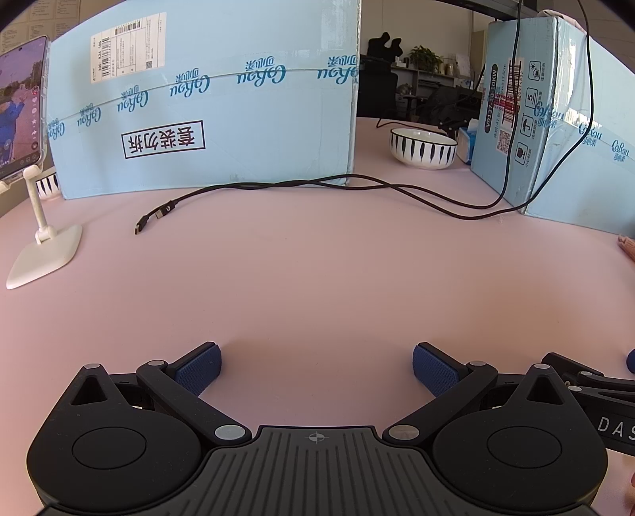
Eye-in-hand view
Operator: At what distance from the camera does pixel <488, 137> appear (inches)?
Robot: Roughly 14.6 in from the viewpoint.
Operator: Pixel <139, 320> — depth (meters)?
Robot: 0.167 m, roughly.
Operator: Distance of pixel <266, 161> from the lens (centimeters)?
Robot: I'd estimate 32.2 cm.
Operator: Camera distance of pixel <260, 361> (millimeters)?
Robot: Pixel <260, 361> sits about 150 mm away.
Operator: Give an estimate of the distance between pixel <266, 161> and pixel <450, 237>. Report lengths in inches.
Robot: Roughly 8.5 in in a straight line.
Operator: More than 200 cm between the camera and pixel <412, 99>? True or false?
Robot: true
